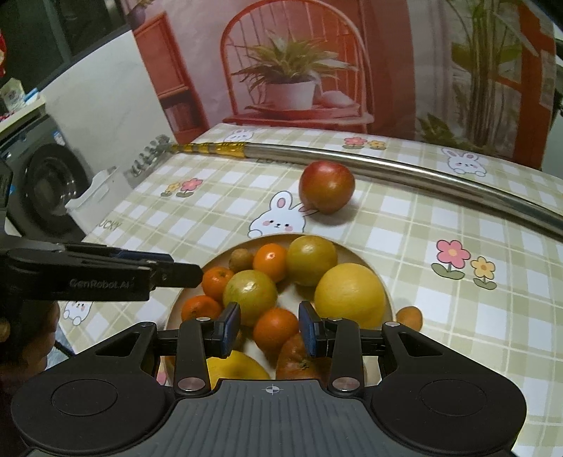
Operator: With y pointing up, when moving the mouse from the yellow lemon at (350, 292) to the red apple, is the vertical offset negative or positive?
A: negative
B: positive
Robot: B
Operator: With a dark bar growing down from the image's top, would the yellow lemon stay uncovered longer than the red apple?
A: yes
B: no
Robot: A
